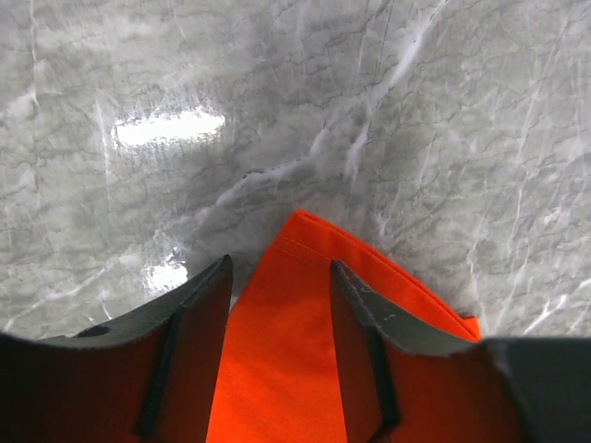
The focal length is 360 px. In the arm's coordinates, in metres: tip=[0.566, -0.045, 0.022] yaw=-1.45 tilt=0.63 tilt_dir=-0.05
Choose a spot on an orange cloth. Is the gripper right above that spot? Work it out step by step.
Orange cloth: at (278, 394)
Where the gripper would land: (278, 262)
Gap right in the picture ≈ 0.000 m
Gap up in the picture ≈ -0.068 m
Picture right, in the arm's axes = (cos(yaw), sin(yaw)) = (cos(-1.45), sin(-1.45)) = (0.121, -0.993)
Picture up, in the arm's axes = (-sin(yaw), cos(yaw)) = (0.993, 0.121)
Move = gap right × picture right + gap up × picture up = 0.000 × (0.121, -0.993) + (-0.068) × (0.993, 0.121) = (-0.068, -0.008) m
Target = tip + move = (0.566, -0.045) + (-0.068, -0.008) = (0.498, -0.053) m
Length of the move = √((-0.068)² + (-0.008)²) = 0.068 m
Lined up (within 0.02 m)? 0.068 ≥ 0.02, so no
